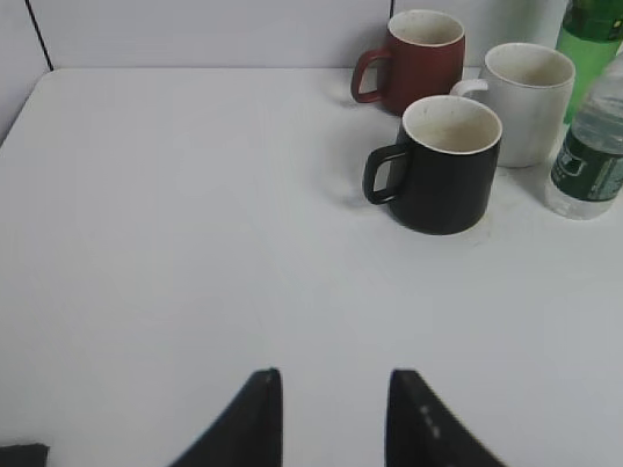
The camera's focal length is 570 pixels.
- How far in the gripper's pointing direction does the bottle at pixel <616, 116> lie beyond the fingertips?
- 34.9 centimetres
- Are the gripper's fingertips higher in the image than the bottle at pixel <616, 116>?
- no
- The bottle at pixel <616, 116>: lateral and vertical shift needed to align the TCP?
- right by 22.0 centimetres and up by 1.7 centimetres
